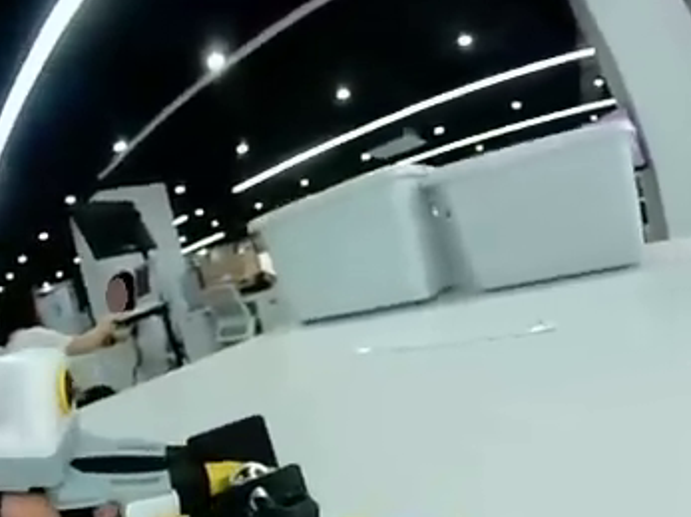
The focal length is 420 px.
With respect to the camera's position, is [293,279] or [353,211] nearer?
[353,211]

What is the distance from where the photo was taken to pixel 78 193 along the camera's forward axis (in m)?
4.474

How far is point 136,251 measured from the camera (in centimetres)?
205.4

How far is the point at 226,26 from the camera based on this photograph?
298.9cm

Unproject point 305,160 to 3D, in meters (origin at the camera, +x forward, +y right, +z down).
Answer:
(5.364, -0.483, -1.287)

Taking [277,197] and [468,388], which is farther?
[277,197]

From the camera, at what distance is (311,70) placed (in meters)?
4.143

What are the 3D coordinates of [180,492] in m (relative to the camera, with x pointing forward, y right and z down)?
(0.181, -0.083, 0.121)

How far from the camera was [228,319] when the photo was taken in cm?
343.8

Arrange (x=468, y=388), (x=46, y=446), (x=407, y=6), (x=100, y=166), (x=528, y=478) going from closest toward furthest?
1. (x=46, y=446)
2. (x=528, y=478)
3. (x=468, y=388)
4. (x=407, y=6)
5. (x=100, y=166)

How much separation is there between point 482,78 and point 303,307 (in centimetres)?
481.4

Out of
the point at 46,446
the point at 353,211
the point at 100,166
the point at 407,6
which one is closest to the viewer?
the point at 46,446

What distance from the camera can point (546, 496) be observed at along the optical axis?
159 mm

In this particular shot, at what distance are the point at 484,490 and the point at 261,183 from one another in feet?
17.618

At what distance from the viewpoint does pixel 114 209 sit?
2.028 metres

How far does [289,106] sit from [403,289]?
4.325m

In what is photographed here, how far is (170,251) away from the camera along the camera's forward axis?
4.375 metres

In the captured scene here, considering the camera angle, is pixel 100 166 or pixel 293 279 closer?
pixel 293 279

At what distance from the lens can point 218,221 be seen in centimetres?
515.2

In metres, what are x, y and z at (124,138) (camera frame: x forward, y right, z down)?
(3.927, -2.274, -1.373)

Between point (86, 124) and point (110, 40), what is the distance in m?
1.170

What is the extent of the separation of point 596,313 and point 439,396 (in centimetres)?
24.8

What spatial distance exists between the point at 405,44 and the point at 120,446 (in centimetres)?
454.4
